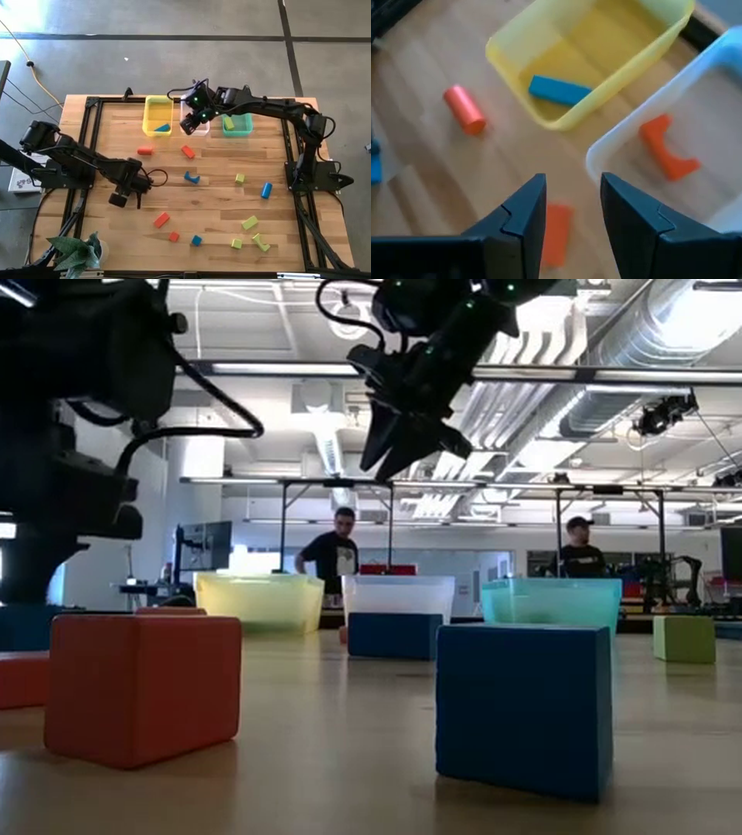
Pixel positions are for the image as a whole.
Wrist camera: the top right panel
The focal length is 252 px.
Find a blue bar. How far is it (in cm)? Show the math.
Location: (559, 89)
Edge pixels: (556, 102), (561, 81)
Size in the image = sqrt((561 - 556)**2 + (102 - 81)**2) = 22 px
Real size ~ 2.7 cm
Distance from the camera = focal length * real size / size in the image = 252 * 2.7 / 22 = 30.9 cm
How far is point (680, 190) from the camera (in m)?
0.259
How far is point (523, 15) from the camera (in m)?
0.281
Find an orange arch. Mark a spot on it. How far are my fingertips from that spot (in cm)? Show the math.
Where the fingertips would meet: at (575, 183), depth ~ 10.9 cm
Orange arch: at (661, 147), depth ~ 25.7 cm
Forward = object depth - fingertip depth = 25.7 - 10.9 = 14.8 cm
Right of the fingertips ~ 10.2 cm
Down from the fingertips ~ -1.1 cm
Total distance = sqrt(forward**2 + right**2 + down**2) = sqrt(14.8**2 + 10.2**2 + (-1.1)**2) = 18.0 cm
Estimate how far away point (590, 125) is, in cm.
29.8
